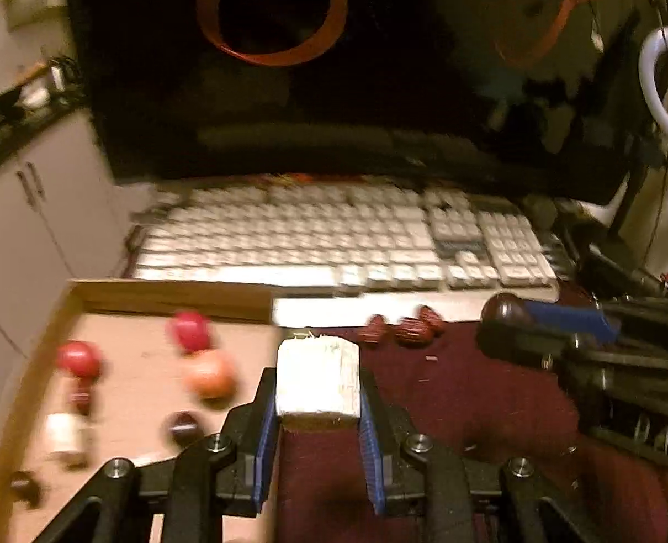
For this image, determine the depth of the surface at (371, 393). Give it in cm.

Somewhere near 9.8cm.

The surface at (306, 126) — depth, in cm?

The depth is 32.3cm.

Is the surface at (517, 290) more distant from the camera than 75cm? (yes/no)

no

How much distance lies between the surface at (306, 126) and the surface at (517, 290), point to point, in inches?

roughly 10.8in

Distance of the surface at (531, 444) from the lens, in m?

I'd say 0.203m.

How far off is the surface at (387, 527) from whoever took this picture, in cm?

Somewhere near 16.4cm.

